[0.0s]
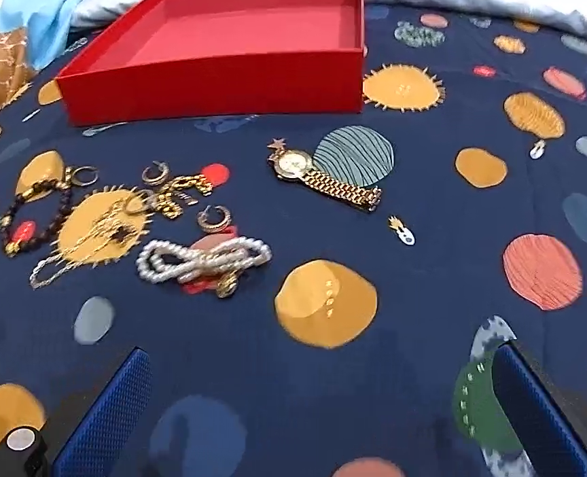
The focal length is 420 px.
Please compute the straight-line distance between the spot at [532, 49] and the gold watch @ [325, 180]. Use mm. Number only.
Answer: 309
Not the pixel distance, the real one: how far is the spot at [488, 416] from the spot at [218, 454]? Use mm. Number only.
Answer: 111
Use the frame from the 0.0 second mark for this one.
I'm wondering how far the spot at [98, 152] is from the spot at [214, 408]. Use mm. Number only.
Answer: 216
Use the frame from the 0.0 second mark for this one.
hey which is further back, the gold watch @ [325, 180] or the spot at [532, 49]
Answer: spot at [532, 49]
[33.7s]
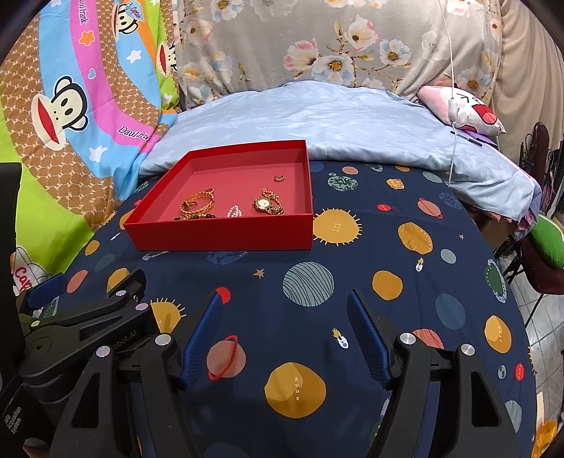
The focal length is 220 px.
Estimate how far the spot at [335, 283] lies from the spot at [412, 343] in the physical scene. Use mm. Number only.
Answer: 147
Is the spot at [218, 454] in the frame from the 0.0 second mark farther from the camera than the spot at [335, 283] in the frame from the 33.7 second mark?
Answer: No
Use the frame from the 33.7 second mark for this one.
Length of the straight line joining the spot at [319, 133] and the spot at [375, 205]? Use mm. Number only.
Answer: 254
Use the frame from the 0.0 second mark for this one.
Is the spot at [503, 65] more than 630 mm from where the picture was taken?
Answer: No
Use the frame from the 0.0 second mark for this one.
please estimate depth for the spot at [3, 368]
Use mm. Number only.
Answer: 180
